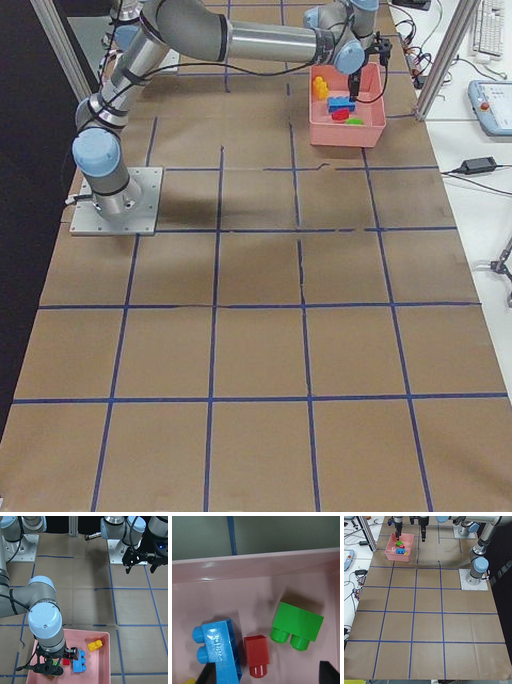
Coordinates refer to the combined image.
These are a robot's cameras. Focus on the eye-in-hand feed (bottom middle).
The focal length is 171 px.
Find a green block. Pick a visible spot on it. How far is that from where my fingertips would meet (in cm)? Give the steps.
Where the fingertips would meet: at (266, 665), depth ~ 16.0 cm
Green block: at (297, 625), depth ~ 23.8 cm
Forward = object depth - fingertip depth = 23.8 - 16.0 = 7.8 cm
Right of the fingertips ~ 4.8 cm
Down from the fingertips ~ -2.8 cm
Distance = sqrt(forward**2 + right**2 + down**2) = sqrt(7.8**2 + 4.8**2 + (-2.8)**2) = 9.6 cm
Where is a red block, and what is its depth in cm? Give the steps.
Pixel: (257, 655)
Opposite edges: (246, 658), (268, 655)
Span in pixels = sqrt((268 - 246)**2 + (658 - 655)**2) = 22 px
Actual span ~ 3.2 cm
Depth = focal length * actual span / span in pixels = 171 * 3.2 / 22 = 24.9 cm
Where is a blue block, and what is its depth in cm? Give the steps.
Pixel: (221, 654)
Opposite edges: (197, 659), (237, 651)
Span in pixels = sqrt((237 - 197)**2 + (659 - 651)**2) = 41 px
Actual span ~ 6.0 cm
Depth = focal length * actual span / span in pixels = 171 * 6.0 / 41 = 25.0 cm
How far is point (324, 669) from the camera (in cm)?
13.4
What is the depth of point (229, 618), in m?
0.277
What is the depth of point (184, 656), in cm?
28.6
